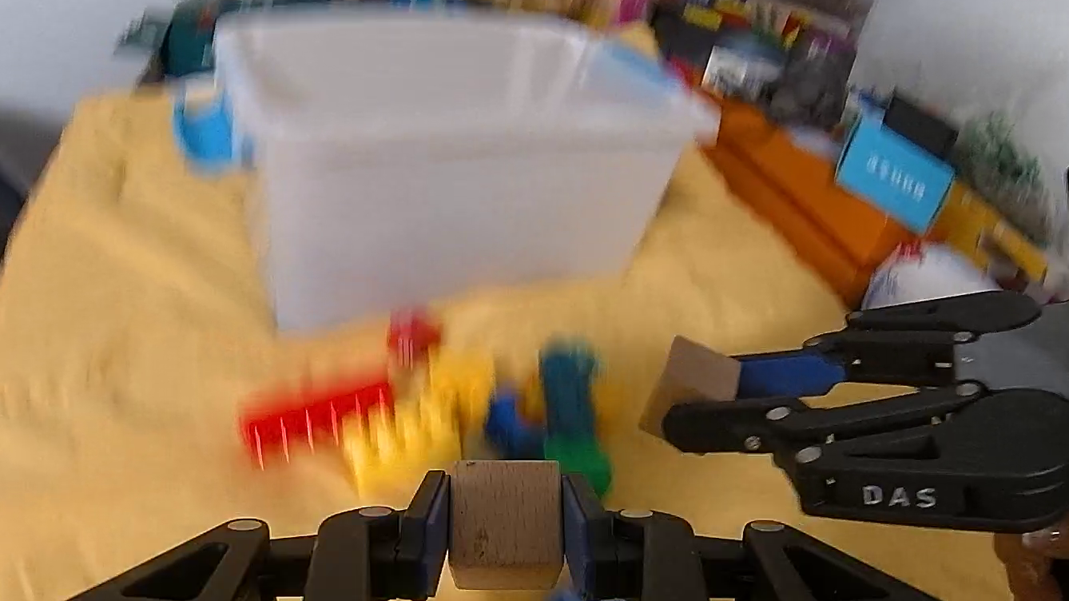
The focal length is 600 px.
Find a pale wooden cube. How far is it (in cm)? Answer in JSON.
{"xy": [503, 523], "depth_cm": 13.1}
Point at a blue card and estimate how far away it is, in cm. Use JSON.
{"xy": [893, 176], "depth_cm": 39.2}
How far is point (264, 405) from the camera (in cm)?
23.5
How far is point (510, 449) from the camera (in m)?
0.26
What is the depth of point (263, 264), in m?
0.30
